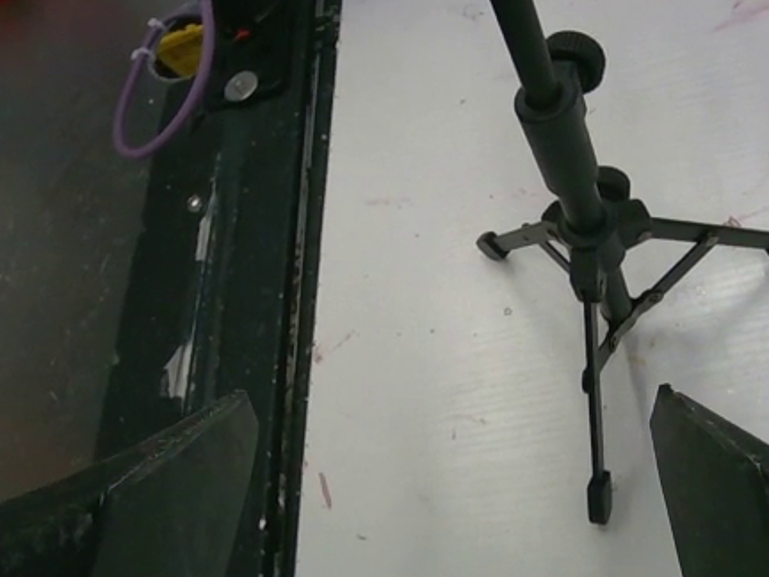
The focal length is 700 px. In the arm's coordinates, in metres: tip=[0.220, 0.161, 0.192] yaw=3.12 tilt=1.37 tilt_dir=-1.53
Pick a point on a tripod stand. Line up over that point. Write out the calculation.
Tripod stand: pixel (595, 219)
Where the gripper would land: (596, 551)
Offset right in the picture ≈ 0.027 m
Offset up in the picture ≈ 0.096 m
Picture right, in the arm's axes = (cos(yaw), sin(yaw)) = (cos(3.12), sin(3.12)) = (-1.000, 0.022)
Picture up, in the arm's axes = (-sin(yaw), cos(yaw)) = (-0.022, -1.000)
Move = offset right × picture right + offset up × picture up = 0.027 × (-1.000, 0.022) + 0.096 × (-0.022, -1.000) = (-0.029, -0.095) m
New position = tip + move = (0.220, 0.161) + (-0.029, -0.095) = (0.191, 0.066) m
Distance to move = √((-0.029)² + (-0.095)²) = 0.099 m
Lined up before moving (within 0.02 m)? 0.099 ≥ 0.02, so no
